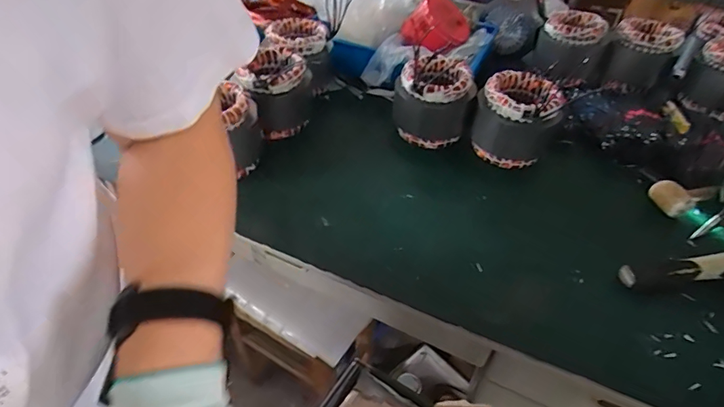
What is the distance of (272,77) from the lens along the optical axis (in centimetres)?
80.2

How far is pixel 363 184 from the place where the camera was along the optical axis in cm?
81.7

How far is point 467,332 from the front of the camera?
2.007 ft

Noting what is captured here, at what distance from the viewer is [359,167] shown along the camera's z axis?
0.855 metres

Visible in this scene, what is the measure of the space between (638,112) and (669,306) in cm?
42.7

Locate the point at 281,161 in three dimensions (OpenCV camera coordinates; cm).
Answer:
(-15.5, -8.2, 85.9)

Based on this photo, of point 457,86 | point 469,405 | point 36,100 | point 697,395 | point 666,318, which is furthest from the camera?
point 457,86

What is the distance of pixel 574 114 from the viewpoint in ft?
2.905

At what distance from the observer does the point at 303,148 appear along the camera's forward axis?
0.890 meters

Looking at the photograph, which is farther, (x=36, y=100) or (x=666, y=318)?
(x=666, y=318)

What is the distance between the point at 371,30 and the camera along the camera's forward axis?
1070 millimetres

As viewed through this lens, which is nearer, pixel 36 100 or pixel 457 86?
pixel 36 100

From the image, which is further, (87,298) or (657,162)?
(657,162)

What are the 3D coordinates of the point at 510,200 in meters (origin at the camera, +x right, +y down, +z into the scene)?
(0.268, -0.005, 0.804)

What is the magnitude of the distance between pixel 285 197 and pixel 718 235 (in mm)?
711

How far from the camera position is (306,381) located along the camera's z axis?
103.4 centimetres

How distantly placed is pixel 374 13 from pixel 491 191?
526 mm

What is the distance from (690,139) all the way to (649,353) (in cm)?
45.5

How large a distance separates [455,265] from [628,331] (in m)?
0.246

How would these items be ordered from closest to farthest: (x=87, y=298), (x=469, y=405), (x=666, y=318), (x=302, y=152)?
(x=87, y=298), (x=469, y=405), (x=666, y=318), (x=302, y=152)

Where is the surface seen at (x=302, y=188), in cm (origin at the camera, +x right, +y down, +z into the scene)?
(-10.8, -2.6, 80.3)

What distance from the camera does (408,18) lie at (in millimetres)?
1121

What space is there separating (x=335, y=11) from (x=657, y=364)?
85.9 cm
